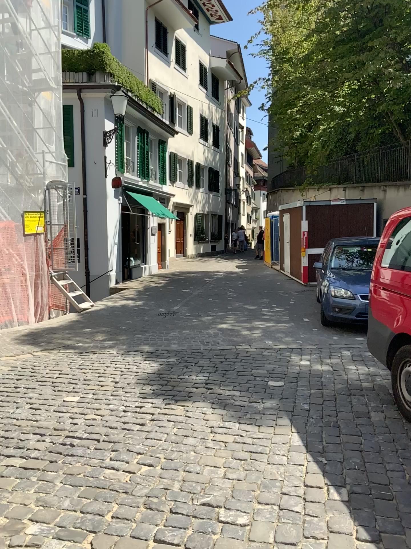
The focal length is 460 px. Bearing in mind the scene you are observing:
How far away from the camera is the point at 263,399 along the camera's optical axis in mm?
4375

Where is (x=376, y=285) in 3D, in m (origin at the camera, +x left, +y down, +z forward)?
(-1.69, 0.12, 4.54)

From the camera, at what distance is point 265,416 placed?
399 centimetres

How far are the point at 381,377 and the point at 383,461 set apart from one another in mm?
1874

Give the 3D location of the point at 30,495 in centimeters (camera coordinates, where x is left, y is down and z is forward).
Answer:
(103, 130, 267)

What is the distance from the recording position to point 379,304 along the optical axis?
14.5 ft

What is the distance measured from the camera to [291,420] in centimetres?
388

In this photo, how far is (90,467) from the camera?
9.89 ft

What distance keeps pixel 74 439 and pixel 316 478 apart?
5.81 ft

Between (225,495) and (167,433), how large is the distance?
960 millimetres

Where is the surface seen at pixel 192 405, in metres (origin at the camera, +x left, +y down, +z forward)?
(0.13, 1.21, 4.20)

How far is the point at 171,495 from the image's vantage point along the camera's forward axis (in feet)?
8.92

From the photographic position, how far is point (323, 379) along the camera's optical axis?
4852mm

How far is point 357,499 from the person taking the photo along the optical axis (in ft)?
8.79

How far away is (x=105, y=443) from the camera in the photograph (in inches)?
133
